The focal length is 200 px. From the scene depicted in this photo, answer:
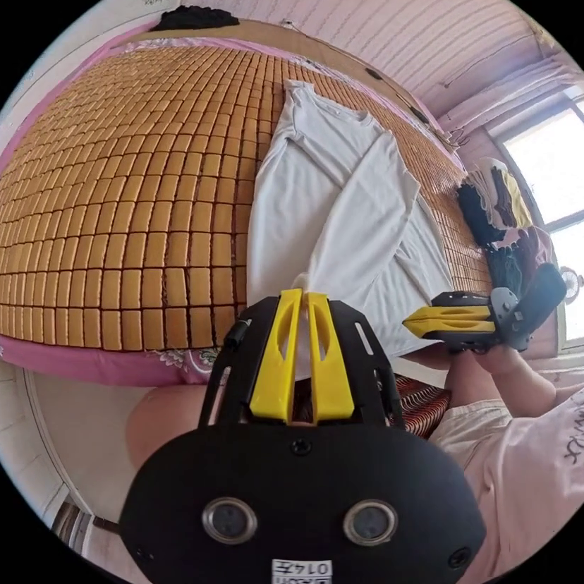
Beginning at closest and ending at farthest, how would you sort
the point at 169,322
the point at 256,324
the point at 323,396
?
the point at 323,396
the point at 256,324
the point at 169,322

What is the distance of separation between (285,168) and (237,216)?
10.4cm

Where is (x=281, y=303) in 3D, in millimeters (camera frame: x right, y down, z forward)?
(-6, 6, 109)

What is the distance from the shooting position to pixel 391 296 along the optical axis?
0.899ft

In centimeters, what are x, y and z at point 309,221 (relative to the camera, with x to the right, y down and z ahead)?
(2.1, -9.1, 24.4)

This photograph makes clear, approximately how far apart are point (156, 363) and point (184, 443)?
152 millimetres

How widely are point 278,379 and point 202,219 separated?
0.189 metres

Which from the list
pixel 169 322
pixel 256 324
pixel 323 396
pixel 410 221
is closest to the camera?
pixel 323 396

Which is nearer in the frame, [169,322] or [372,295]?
[169,322]

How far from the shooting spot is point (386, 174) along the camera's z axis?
354 mm

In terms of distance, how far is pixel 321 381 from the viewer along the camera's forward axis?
0.070m

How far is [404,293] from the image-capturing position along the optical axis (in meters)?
0.288

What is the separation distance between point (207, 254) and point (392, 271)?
26.3cm

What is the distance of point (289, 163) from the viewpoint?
0.248 meters

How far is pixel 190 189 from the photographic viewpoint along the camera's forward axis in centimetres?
19.4

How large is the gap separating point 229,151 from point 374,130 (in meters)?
0.428

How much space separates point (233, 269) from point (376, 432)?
0.186 meters

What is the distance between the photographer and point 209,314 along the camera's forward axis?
18.1 centimetres

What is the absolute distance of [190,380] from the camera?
0.175 m

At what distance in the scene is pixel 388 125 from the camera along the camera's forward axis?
46.1 cm

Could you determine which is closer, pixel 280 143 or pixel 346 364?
pixel 346 364

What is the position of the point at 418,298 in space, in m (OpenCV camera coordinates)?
(0.220, 0.012, 0.301)

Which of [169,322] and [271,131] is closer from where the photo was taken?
[169,322]
